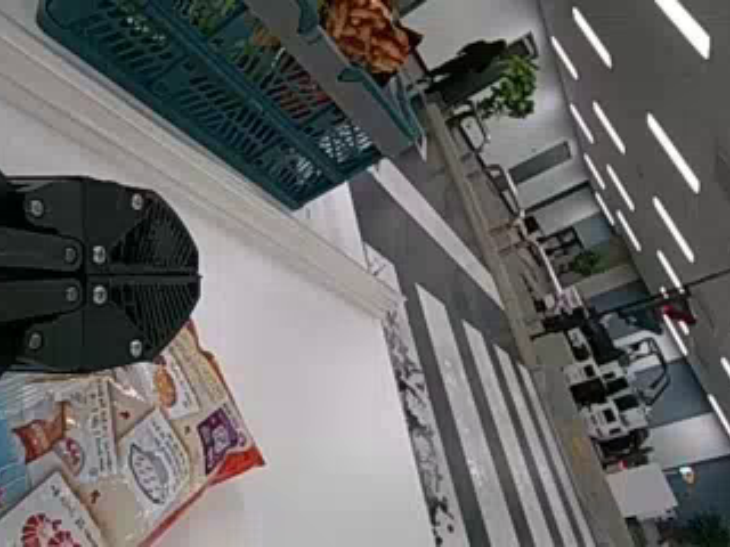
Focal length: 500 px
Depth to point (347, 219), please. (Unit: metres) 0.708 meters
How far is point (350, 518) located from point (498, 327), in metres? 5.440 meters
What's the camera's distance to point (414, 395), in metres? 2.680 meters
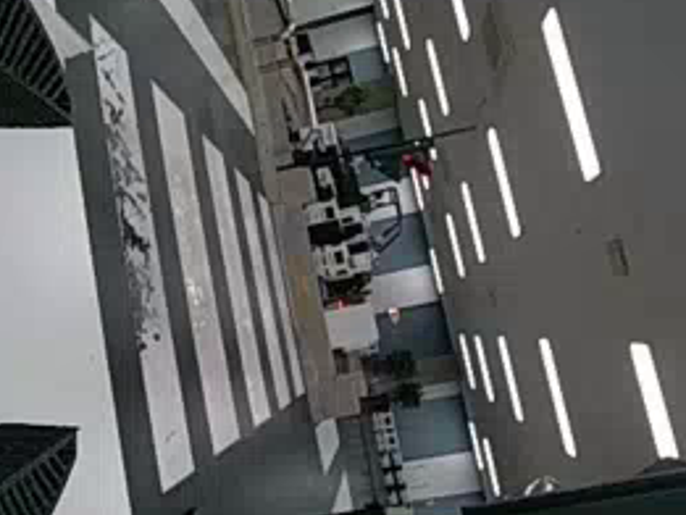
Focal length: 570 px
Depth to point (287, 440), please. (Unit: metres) 4.966 meters
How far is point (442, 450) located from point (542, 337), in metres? 9.010 meters
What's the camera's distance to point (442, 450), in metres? 14.556 meters
